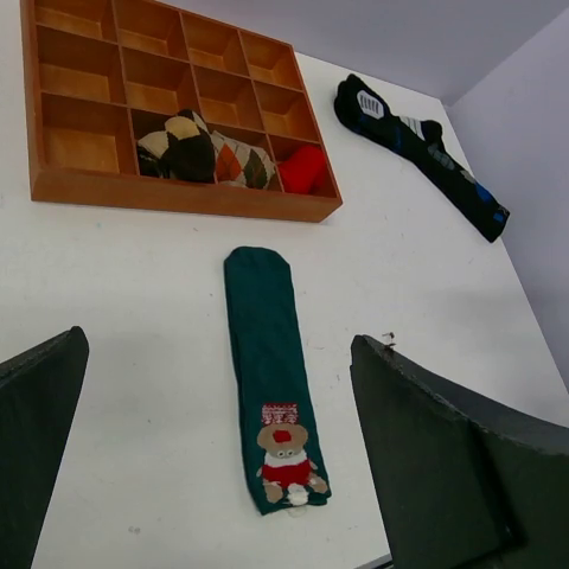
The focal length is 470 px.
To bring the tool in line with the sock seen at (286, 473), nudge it right.
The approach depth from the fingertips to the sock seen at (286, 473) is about six centimetres.
